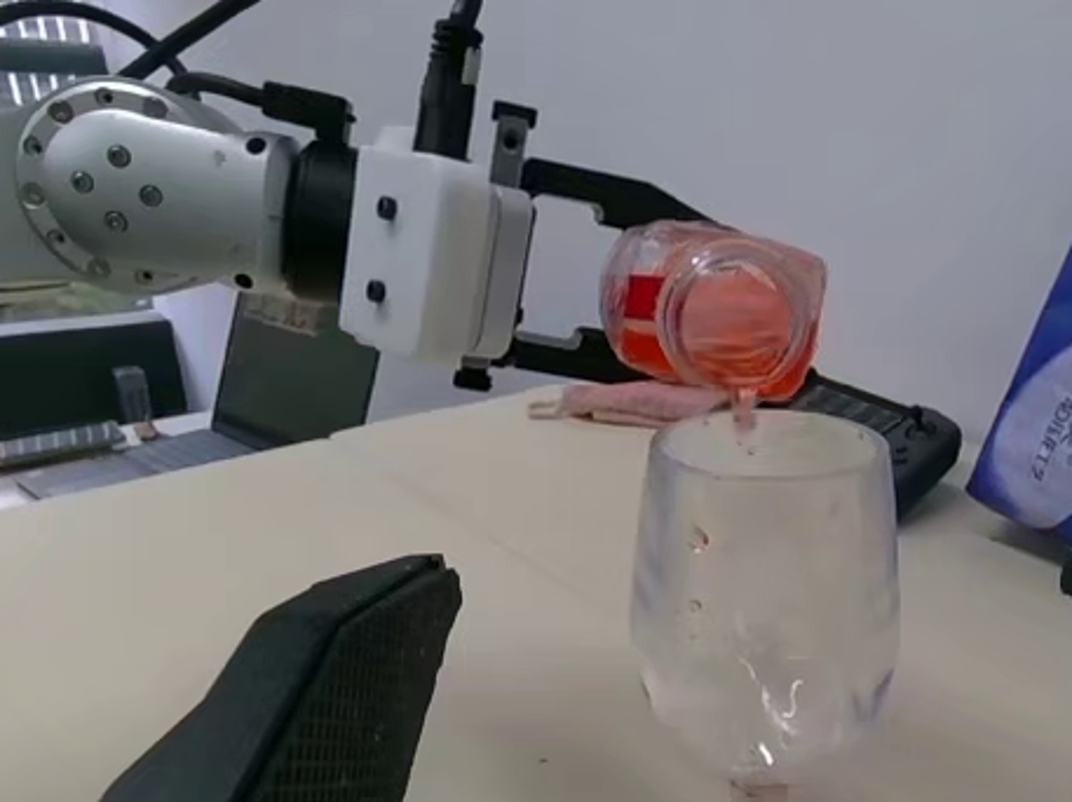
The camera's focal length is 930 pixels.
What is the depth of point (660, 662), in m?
0.235
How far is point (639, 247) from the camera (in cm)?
25.1
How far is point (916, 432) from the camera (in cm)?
59.5
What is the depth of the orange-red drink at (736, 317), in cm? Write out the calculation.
Physical span ≈ 6.1 cm
Endpoints: (603, 280), (818, 341)
Span in the image = sqrt((818 - 603)^2 + (341 - 280)^2) = 223 px
Distance = focal length * physical span / span in the image = 930 * 6.1 / 223 = 25.4 cm
